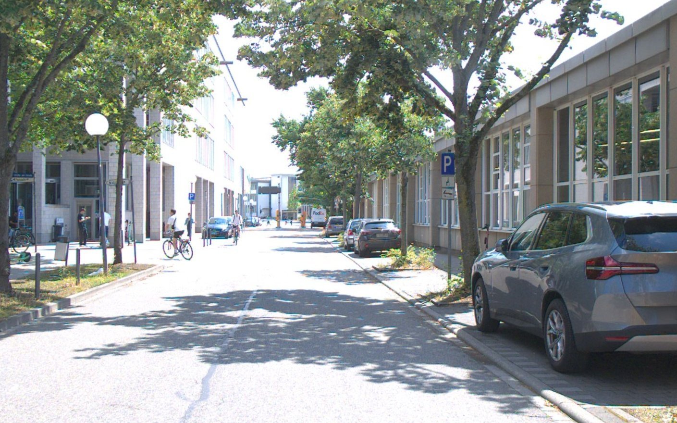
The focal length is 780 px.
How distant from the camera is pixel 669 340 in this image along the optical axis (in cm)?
702

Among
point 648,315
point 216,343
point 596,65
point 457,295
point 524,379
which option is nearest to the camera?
point 648,315

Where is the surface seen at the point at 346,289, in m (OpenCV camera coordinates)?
(0.18, 1.66, 17.47)

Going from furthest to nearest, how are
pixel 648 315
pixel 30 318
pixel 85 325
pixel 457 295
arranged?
pixel 457 295 → pixel 30 318 → pixel 85 325 → pixel 648 315

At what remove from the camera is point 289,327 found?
10943 millimetres

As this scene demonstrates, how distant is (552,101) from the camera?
19.1m

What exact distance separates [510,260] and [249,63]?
21.0ft

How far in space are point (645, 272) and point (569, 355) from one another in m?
1.16

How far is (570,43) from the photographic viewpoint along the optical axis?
1268cm

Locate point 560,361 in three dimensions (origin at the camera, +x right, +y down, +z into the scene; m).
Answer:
(2.21, 1.43, 7.81)

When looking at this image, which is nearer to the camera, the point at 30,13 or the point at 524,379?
the point at 524,379

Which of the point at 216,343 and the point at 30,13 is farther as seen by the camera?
the point at 30,13

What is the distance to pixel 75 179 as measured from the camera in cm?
4800

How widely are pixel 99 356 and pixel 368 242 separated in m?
22.6

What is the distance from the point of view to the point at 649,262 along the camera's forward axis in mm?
6719

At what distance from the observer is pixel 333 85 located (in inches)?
756

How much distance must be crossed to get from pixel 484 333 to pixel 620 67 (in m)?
7.12

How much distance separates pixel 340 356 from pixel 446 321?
3.29 meters

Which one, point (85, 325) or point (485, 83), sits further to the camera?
point (485, 83)

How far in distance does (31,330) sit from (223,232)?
4331cm

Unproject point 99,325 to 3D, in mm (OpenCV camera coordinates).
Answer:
(-3512, 1594, 11300)

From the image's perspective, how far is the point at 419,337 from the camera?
10313 mm

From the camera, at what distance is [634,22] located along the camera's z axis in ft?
46.7
